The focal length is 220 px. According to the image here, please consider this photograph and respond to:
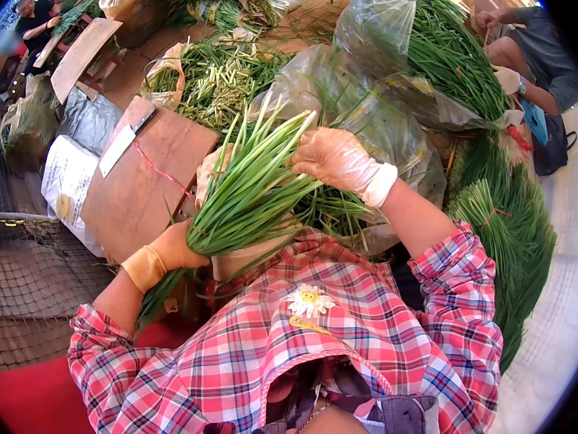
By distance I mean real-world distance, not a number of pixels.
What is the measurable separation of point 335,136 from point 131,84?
1.166m

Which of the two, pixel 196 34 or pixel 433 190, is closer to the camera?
pixel 433 190

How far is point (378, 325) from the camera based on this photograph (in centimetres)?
21.0

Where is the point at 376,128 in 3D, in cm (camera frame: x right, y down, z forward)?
(25.3, -25.2, 56.7)

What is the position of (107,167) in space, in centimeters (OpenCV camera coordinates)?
(-54.9, -15.3, 49.5)

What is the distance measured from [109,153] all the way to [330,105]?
67.5cm

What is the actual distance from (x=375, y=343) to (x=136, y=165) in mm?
647

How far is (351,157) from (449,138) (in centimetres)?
82.7

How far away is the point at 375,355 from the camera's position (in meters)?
0.164

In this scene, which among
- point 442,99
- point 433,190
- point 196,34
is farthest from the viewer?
point 196,34

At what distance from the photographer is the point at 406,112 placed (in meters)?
0.588

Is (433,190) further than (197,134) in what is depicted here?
Yes

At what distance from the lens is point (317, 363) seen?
0.168m

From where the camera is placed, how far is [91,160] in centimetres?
60.6

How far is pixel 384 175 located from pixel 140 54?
139.9 cm

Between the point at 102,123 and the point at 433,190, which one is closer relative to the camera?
the point at 433,190

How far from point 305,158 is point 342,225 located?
36.3 centimetres

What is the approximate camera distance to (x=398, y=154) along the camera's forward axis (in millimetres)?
611

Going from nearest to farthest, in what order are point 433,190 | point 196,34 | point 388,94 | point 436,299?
point 436,299
point 388,94
point 433,190
point 196,34

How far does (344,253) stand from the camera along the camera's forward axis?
390 mm

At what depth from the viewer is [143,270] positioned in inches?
9.89

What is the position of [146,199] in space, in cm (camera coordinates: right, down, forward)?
(-36.9, -4.5, 48.9)

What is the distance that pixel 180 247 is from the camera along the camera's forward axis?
29.2 cm
